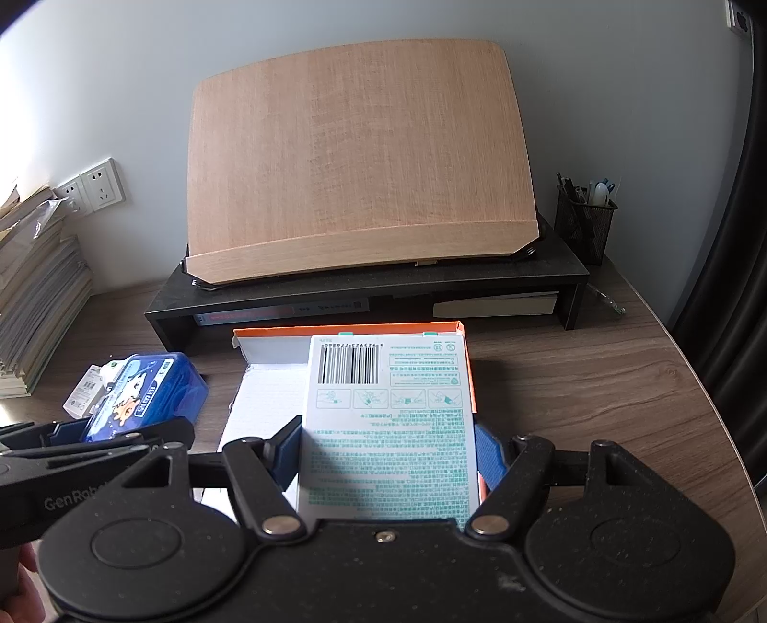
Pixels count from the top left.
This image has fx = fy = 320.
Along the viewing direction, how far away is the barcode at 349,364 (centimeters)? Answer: 12.6 centimeters
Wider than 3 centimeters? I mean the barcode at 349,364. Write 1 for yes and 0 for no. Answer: 0
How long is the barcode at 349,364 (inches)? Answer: 0.9 inches
